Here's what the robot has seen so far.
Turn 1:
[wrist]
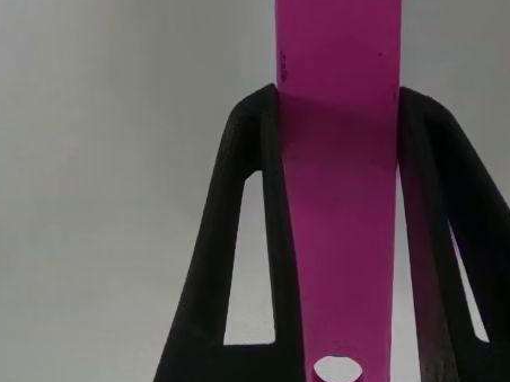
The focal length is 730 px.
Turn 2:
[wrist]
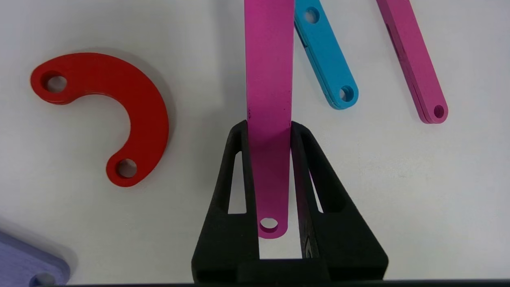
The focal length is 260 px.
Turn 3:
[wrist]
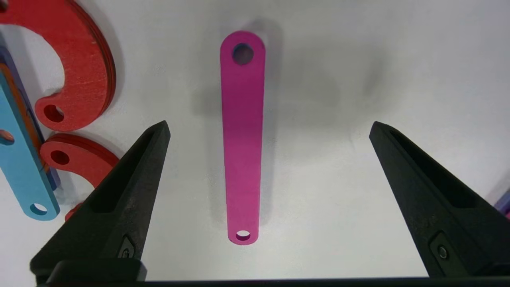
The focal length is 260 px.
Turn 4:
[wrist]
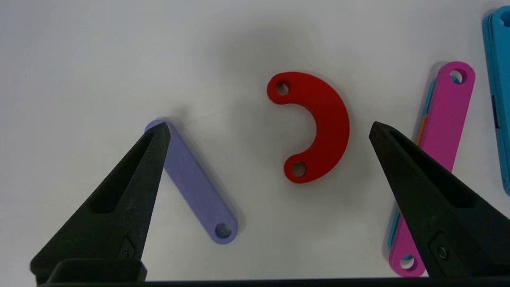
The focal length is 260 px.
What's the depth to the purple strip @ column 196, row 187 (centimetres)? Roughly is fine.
16
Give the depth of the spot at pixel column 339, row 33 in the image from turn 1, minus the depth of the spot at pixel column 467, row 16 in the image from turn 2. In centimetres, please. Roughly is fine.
-8
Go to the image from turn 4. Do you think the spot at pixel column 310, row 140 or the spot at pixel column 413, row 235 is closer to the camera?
spot at pixel column 413, row 235
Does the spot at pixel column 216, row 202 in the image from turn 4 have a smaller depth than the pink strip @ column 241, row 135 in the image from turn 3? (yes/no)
no
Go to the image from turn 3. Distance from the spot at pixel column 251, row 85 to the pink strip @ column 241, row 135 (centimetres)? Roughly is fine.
3
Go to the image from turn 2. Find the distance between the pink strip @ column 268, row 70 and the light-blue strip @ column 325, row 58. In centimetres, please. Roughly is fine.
6
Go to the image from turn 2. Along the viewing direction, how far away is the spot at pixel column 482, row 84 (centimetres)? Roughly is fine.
20
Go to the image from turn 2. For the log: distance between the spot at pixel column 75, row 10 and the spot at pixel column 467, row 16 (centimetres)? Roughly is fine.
25
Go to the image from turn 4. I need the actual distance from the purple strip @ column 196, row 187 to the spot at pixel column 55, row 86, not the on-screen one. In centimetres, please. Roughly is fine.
12
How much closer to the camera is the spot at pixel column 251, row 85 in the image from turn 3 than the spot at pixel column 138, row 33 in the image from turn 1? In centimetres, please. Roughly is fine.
3
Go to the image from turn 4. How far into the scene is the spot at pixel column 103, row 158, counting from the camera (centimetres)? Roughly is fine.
17
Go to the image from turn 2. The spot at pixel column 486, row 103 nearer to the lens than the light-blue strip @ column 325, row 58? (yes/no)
no
